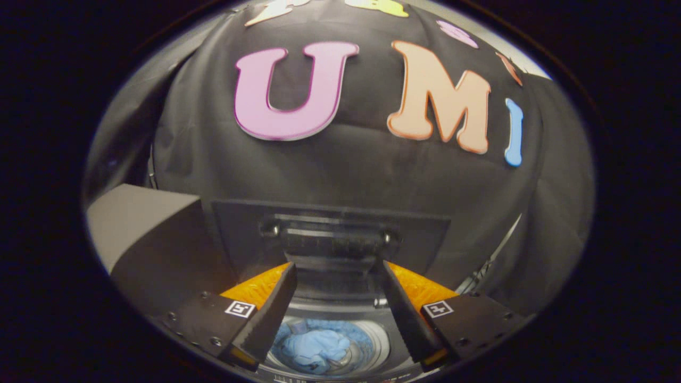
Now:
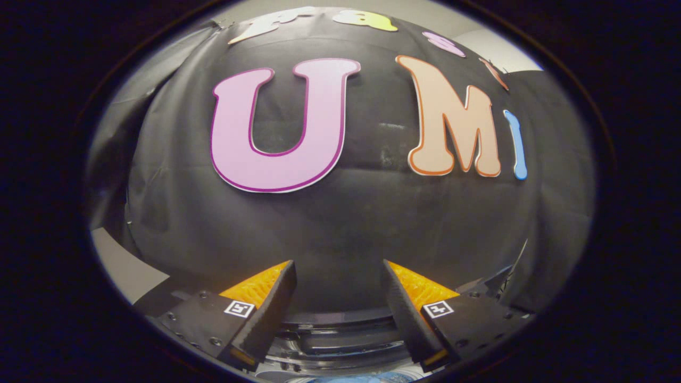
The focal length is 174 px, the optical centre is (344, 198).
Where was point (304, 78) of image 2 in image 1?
[312, 58]
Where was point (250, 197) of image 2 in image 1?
[264, 144]
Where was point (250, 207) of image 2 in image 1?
[264, 153]
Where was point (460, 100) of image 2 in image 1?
[452, 81]
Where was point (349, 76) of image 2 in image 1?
[348, 57]
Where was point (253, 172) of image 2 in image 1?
[269, 127]
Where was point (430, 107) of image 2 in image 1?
[415, 83]
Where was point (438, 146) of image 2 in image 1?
[417, 114]
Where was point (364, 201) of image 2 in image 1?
[351, 151]
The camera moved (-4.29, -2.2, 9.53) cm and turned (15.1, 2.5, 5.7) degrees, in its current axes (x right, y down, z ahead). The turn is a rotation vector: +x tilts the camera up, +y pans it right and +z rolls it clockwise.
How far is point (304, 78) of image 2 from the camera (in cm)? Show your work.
Same point in image 1: (312, 58)
Lens distortion: too large to triangulate
Depth ≈ 24.2 cm
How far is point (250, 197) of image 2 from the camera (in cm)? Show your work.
Same point in image 1: (264, 144)
Lens distortion: too large to triangulate
Depth ≈ 27.3 cm
